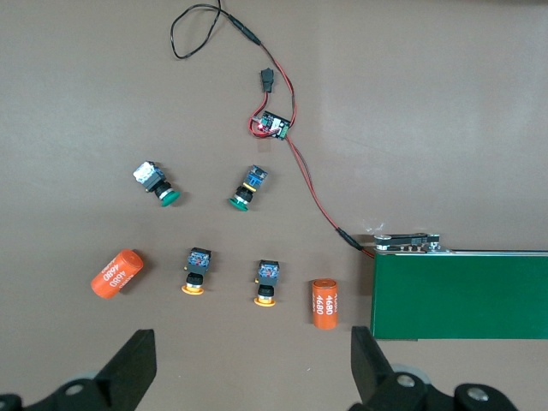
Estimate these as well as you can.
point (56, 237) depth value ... 23.5 inches
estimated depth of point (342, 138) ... 23.2 inches
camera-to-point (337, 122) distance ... 23.0 inches
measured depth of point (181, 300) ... 24.5 inches
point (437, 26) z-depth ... 22.2 inches
